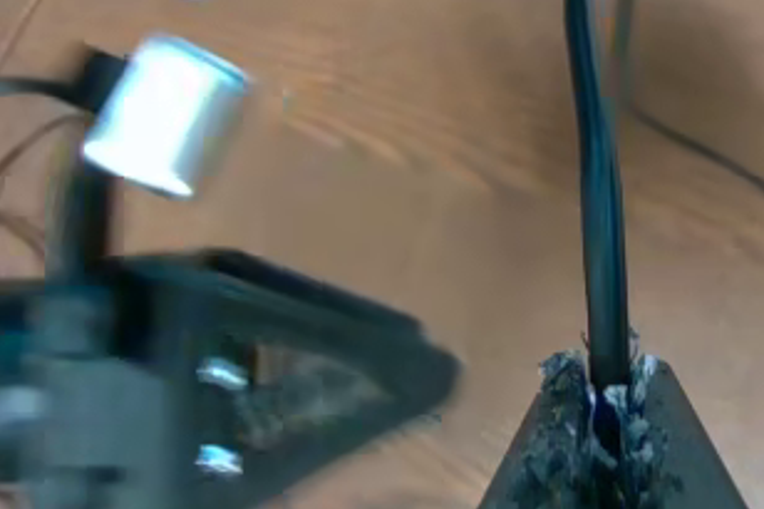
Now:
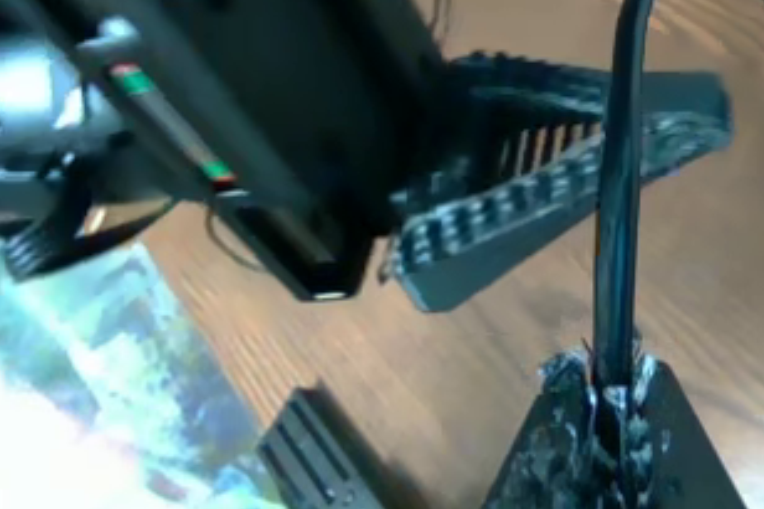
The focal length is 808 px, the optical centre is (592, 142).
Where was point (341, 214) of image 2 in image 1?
moved
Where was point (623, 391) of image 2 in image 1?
on the gripper
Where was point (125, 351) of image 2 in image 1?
out of view
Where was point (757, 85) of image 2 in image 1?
[431, 182]
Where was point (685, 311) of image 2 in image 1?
hidden
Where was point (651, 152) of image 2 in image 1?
moved
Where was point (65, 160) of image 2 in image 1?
moved
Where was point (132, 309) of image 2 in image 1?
out of view
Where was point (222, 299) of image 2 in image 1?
out of view
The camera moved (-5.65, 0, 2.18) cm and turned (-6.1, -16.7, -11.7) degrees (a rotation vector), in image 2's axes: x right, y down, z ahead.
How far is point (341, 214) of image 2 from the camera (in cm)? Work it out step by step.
Match in image 1: it moved, so can't triangulate
Estimated depth ≈ 17.7 cm
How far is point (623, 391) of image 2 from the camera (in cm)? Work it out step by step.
Match in image 1: it moves with the camera, so can't triangulate
Estimated depth ≈ 8.6 cm
